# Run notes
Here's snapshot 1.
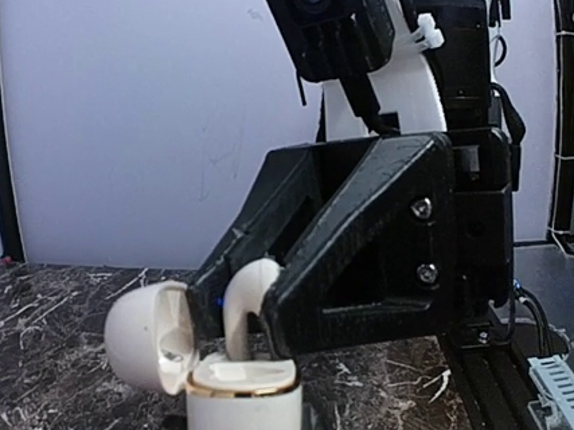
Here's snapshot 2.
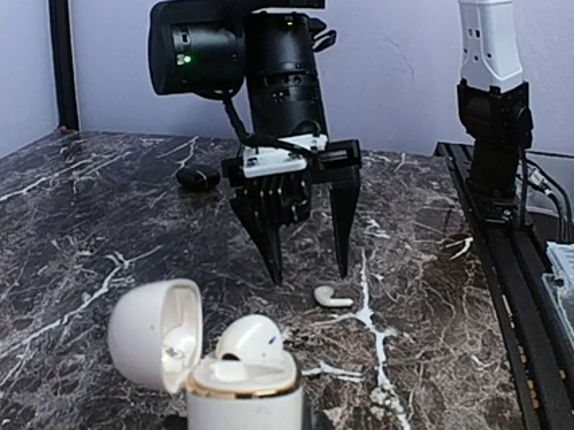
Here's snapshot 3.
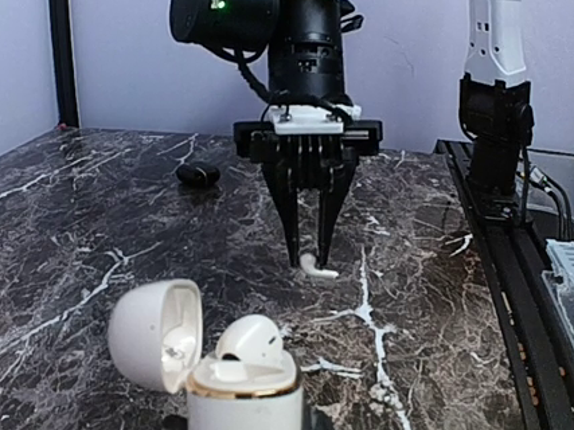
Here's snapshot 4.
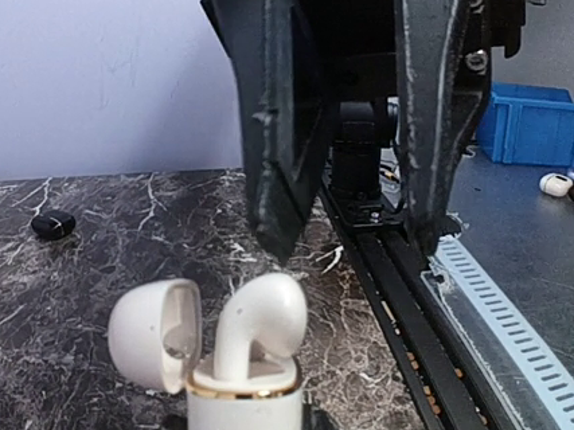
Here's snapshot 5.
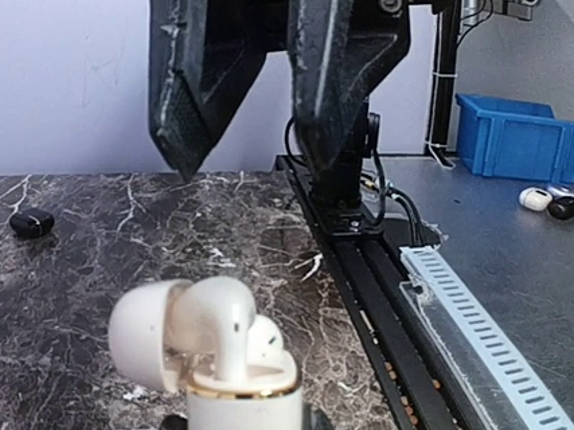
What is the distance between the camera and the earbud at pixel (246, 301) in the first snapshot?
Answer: Somewhere near 0.108 m.
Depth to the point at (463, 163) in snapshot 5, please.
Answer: The camera is 0.791 m from the point at (463, 163) in snapshot 5.
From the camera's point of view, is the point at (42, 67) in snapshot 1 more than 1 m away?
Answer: No
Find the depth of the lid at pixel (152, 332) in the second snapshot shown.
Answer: Its depth is about 0.077 m.
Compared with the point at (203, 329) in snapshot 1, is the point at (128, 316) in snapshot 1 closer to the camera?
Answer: Yes
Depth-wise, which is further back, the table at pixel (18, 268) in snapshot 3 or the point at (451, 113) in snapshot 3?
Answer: The point at (451, 113) in snapshot 3 sits farther back.
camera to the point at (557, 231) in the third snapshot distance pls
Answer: Looks like 0.476 m.
